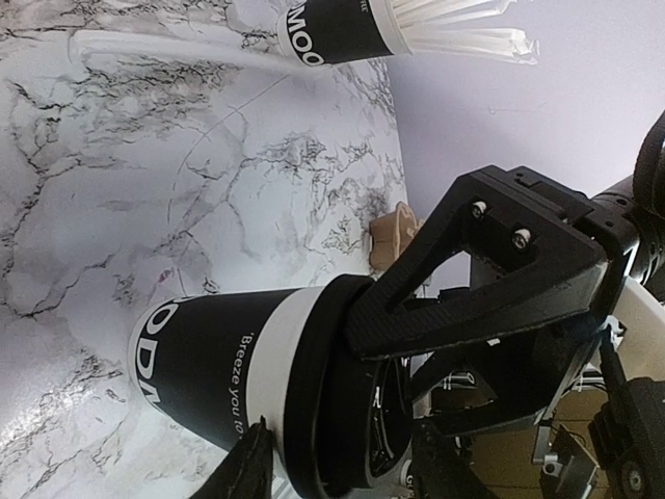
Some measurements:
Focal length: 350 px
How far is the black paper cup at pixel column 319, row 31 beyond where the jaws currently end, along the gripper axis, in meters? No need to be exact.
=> 0.25 m
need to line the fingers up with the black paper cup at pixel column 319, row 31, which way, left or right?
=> Left
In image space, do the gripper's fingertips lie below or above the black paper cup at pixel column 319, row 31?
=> Below
